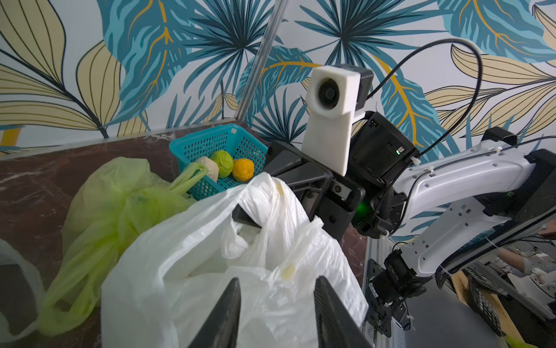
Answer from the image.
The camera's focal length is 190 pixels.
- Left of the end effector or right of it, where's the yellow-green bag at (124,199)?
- Should be left.
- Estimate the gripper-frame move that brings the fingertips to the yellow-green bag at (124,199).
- It's 20.1 centimeters left, 5.7 centimeters down and 15.1 centimeters forward.
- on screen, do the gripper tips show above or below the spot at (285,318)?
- The gripper tips appear above the spot at (285,318) in the frame.
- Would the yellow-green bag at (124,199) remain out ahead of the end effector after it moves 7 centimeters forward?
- Yes.
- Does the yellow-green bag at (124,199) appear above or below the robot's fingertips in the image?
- In the image, the yellow-green bag at (124,199) is above the robot's fingertips.
